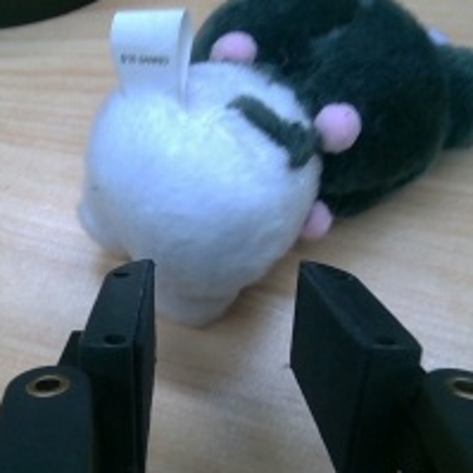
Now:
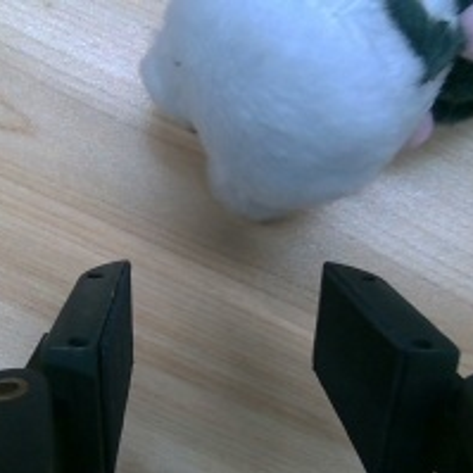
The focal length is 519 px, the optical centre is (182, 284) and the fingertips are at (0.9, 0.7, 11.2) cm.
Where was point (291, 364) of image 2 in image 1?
[256, 462]
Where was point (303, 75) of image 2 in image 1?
[187, 166]
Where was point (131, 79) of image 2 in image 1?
[76, 231]
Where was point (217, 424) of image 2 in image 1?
out of view
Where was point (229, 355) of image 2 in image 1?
[193, 461]
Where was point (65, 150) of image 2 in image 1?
[20, 294]
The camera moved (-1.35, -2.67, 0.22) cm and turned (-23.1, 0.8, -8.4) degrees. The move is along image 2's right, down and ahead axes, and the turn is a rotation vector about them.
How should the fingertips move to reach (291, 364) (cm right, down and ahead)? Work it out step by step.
Match in image 1: (256, 462)
Lens distortion: small
Without the rotation = (256, 462) rotated by (23.1, -0.8, 8.4) degrees = (234, 255)
Shift in y = 255 - 364 = -109 px
Pixels from centre = 255 - 284 = -29 px
Depth = (focal length × move down - pixels from centre × move ahead) / shift = (519 × (-2.67) - (-29) × 0.22) / (-109) = (-1385.73 - (-6.38)) / (-109) = -1379.35 / (-109) = 12.7 cm
Right of the camera = (x - centre x) × depth / focal length = (291 - 182) × 12.7 / 519 = 2.7 cm
Down from the camera = (y - centre y) × depth / focal length = (364 - 284) × 12.7 / 519 = 2.0 cm
From the fingertips = (right, down, depth) - fingertips = (2.7, 2.0, 12.7) - (0.9, 0.7, 11.2) = (1.8, 1.3, 1.5) cm
Between the fingers? maybe
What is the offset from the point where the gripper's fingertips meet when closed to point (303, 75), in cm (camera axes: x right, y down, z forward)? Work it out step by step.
Match in image 1: (187, 166)
Lens distortion: small
Without the rotation = (187, 166) rotated by (23.1, -0.8, 8.4) degrees = (218, -89)
Shift in y = -89 - 75 = -164 px
Pixels from centre = -89 - 284 = -373 px
Depth = (focal length × move down - pixels from centre × move ahead) / shift = (519 × (-2.67) - (-373) × 0.22) / (-164) = (-1385.73 - (-82.06)) / (-164) = -1303.67 / (-164) = 7.9 cm
Right of the camera = (x - centre x) × depth / focal length = (303 - 182) × 7.9 / 519 = 1.8 cm
Down from the camera = (y - centre y) × depth / focal length = (75 - 284) × 7.9 / 519 = -3.2 cm
From the fingertips = (right, down, depth) - fingertips = (1.8, -3.2, 7.9) - (0.9, 0.7, 11.2) = (0.9, -3.9, -3.3) cm
Between the fingers? no
